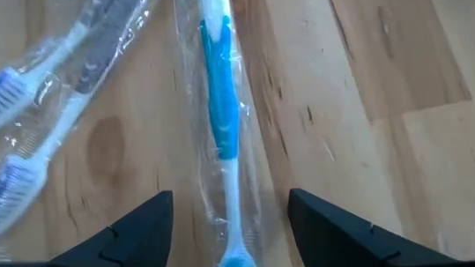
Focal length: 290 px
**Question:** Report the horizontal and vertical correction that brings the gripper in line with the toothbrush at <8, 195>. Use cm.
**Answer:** Left by 8.6 cm, up by 0.3 cm.

